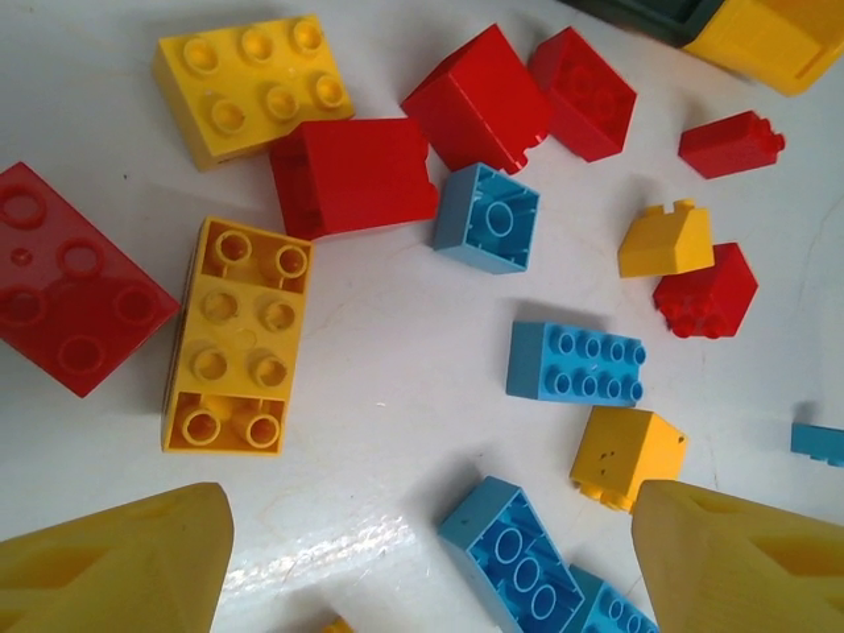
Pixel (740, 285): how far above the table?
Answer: 31 millimetres
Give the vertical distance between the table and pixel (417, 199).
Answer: 31 millimetres
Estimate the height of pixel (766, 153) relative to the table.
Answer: 38 millimetres
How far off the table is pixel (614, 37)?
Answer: 0 millimetres
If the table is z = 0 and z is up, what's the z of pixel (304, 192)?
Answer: 18 millimetres
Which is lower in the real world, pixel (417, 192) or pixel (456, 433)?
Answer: pixel (456, 433)
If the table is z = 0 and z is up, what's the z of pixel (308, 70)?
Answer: 19 millimetres
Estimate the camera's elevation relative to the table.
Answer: 167 millimetres
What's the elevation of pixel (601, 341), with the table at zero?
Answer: 19 millimetres
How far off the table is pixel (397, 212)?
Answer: 31 millimetres
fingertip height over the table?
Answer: 88 millimetres
